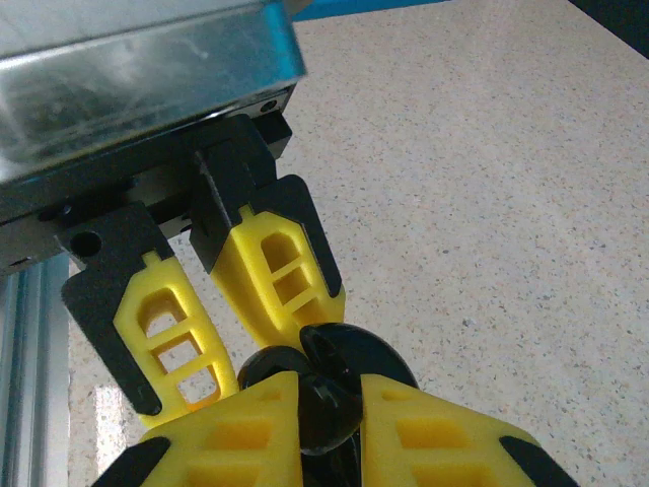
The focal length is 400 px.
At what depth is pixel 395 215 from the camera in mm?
355

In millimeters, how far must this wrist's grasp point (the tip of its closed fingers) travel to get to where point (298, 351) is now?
19

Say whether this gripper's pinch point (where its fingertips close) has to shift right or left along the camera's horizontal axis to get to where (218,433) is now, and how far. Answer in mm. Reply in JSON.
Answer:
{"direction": "left", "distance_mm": 21}

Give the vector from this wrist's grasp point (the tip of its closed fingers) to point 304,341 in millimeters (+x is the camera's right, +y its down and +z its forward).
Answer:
(-7, -9, 16)

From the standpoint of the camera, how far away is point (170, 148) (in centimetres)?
9.8

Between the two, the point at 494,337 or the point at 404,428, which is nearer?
the point at 404,428

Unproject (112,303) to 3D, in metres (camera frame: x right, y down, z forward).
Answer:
(-0.048, 0.013, 0.089)

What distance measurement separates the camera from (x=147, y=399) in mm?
94

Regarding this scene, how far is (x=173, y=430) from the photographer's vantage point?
6.6 centimetres

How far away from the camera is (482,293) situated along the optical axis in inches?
12.37

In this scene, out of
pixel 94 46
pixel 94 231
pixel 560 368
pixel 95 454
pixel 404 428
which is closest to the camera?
pixel 94 46

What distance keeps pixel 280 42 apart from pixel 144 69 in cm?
1.7

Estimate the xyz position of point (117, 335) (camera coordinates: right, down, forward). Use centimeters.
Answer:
(-4.8, 2.0, 9.0)

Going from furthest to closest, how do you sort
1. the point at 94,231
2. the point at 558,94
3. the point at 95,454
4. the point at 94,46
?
the point at 558,94 > the point at 95,454 > the point at 94,231 > the point at 94,46

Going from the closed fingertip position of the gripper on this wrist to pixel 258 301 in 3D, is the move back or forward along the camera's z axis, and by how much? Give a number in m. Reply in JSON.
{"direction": "forward", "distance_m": 0.019}

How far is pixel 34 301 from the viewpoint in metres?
0.302

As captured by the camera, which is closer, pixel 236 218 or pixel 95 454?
pixel 236 218

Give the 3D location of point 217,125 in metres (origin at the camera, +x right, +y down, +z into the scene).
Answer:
(-0.029, -0.032, 0.104)

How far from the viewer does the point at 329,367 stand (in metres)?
0.102

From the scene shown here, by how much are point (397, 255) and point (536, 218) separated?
0.457 ft

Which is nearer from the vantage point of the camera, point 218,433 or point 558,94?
point 218,433

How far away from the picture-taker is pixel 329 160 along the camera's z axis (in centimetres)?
39.0

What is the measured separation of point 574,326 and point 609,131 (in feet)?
0.849

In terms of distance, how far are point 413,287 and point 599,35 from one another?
50.8cm

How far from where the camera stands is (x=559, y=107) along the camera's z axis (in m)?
0.452

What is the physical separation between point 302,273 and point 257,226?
2.0 cm

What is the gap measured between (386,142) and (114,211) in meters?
0.349
